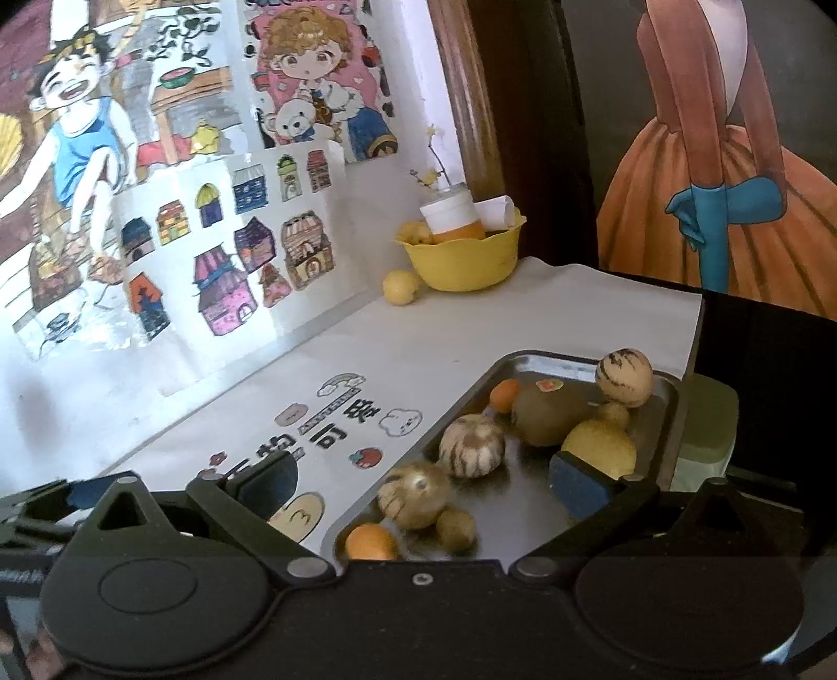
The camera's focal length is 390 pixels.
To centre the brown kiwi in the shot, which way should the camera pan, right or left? Right.
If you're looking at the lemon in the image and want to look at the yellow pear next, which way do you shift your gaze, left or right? Right.
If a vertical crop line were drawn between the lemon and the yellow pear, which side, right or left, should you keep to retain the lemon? Left.
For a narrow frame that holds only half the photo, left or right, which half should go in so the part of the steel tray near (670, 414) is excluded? Left.
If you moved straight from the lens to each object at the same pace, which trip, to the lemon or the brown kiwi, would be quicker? The brown kiwi.
